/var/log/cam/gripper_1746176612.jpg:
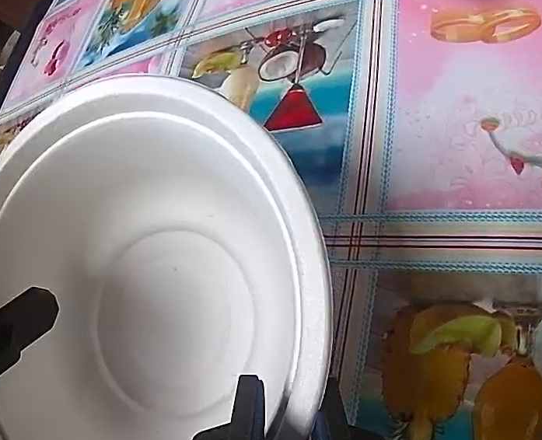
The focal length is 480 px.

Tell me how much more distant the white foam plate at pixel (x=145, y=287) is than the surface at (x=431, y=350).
The gap is 3 cm.
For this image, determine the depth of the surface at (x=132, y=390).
I'd estimate 18 cm.
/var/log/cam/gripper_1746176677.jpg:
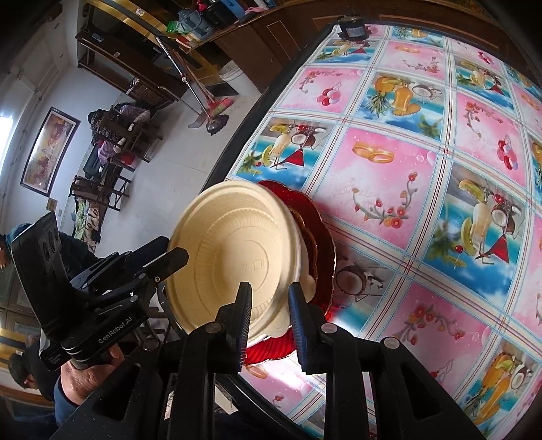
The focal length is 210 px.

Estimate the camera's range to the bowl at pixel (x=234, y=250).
Roughly 21 cm.
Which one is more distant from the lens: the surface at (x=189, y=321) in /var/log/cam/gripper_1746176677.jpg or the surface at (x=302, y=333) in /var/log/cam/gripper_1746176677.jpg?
The surface at (x=189, y=321) in /var/log/cam/gripper_1746176677.jpg, it's more distant.
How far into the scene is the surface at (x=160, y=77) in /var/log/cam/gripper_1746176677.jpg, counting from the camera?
The depth is 235 cm.
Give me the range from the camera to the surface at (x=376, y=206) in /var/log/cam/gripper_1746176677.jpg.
20 cm from the camera.
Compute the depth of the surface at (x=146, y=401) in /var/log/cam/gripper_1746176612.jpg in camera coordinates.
18 cm from the camera.
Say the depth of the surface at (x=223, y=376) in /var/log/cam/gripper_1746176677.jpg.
I'd say 24 cm.
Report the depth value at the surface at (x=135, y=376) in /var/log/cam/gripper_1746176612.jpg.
Roughly 18 cm.
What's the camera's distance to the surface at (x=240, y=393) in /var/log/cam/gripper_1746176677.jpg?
22 cm.
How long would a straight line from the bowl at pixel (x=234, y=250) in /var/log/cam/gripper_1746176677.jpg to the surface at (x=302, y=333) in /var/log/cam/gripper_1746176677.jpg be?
About 14 cm.
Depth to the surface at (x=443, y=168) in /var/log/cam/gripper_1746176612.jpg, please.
The depth is 18 cm.
